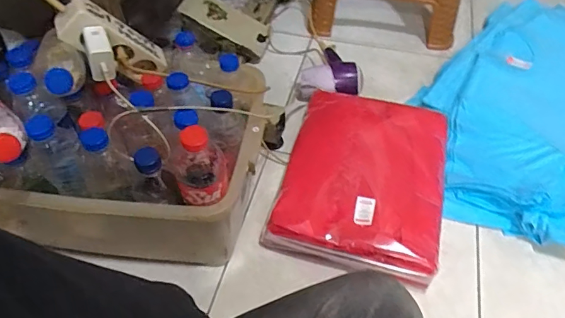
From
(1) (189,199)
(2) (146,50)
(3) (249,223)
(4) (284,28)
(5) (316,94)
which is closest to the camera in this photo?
(1) (189,199)

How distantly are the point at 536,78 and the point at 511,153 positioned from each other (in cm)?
22.6

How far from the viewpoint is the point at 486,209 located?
0.76 metres

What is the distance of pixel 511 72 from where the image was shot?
0.91 m

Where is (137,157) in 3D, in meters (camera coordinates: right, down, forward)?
(-0.181, -0.002, 0.555)

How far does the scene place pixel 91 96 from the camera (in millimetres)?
631

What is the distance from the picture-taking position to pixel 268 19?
1.15 meters

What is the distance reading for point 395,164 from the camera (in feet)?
2.47

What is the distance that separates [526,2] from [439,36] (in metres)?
0.27

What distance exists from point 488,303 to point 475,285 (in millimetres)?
31

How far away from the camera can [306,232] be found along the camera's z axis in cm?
68.9

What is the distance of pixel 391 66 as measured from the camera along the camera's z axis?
1.04 m

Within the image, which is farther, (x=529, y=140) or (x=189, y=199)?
(x=529, y=140)

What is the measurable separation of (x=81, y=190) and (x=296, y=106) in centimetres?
48.8

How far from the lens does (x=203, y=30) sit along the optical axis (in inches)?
37.43

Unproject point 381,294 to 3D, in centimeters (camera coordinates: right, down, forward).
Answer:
(9.6, 13.1, 42.8)

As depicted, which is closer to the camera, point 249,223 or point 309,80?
point 249,223

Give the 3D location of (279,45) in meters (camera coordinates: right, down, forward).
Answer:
(-0.007, -0.277, 1.084)

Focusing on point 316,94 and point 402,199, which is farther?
point 316,94

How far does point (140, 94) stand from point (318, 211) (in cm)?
32.4

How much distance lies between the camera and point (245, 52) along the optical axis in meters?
1.02

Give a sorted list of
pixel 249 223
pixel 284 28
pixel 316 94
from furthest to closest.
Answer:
1. pixel 284 28
2. pixel 316 94
3. pixel 249 223

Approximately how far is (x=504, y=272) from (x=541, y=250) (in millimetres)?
82
